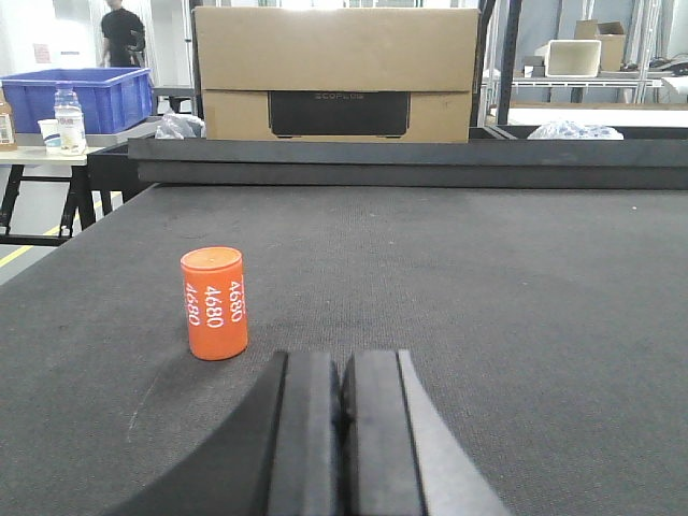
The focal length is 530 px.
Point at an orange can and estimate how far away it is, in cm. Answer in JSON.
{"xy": [213, 269], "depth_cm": 39.7}
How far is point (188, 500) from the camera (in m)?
0.069
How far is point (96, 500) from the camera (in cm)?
29.4
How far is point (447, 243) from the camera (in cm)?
67.3
